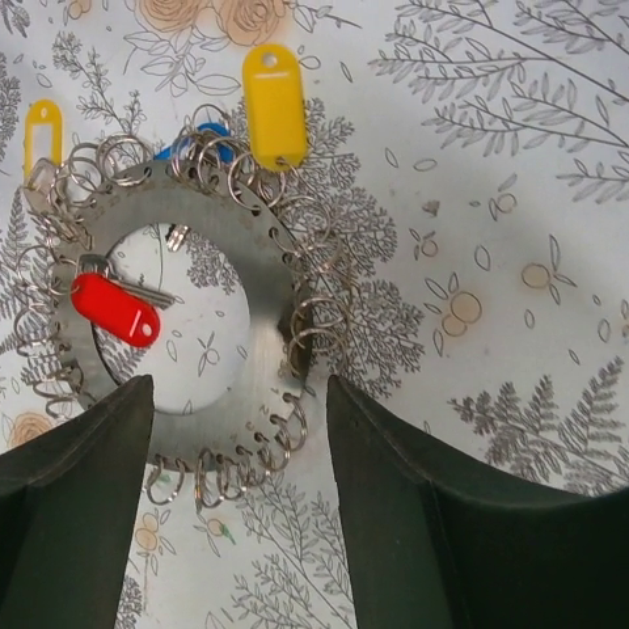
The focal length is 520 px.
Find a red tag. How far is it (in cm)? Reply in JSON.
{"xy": [101, 300], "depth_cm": 24.2}
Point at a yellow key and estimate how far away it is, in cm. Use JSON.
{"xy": [273, 88], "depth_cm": 19.5}
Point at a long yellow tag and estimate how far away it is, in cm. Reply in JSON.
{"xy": [42, 114], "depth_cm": 25.4}
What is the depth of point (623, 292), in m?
0.16
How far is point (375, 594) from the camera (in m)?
0.09
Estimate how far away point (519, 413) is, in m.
0.18
